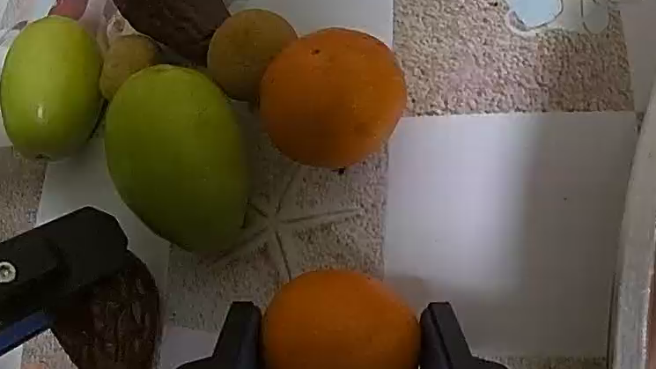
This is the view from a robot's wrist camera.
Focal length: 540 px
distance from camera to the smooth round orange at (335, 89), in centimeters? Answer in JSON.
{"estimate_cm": 12.2}
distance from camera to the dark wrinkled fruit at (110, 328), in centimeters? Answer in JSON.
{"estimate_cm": 12.8}
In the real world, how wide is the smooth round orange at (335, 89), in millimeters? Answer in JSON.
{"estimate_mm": 35}
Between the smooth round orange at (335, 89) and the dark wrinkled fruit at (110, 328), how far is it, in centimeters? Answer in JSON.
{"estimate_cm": 8.3}
